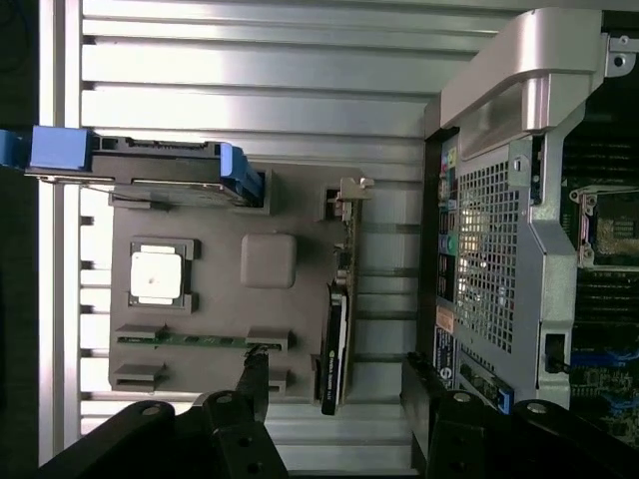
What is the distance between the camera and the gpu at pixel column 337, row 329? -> 277 millimeters
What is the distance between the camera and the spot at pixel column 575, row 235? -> 342 millimeters
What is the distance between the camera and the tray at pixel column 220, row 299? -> 349 millimeters
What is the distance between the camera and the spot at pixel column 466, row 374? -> 314 millimeters
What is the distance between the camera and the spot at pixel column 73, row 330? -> 352 millimeters
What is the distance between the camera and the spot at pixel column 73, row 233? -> 350 millimeters
